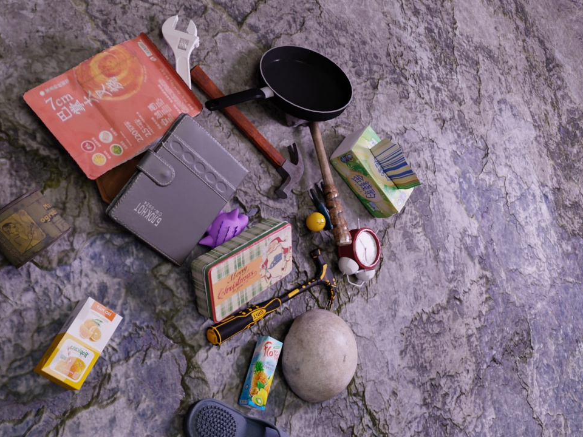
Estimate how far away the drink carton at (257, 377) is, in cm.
98.5
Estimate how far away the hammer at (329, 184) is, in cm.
118.3
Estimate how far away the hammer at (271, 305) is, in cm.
104.8
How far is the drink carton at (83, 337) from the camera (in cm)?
79.9
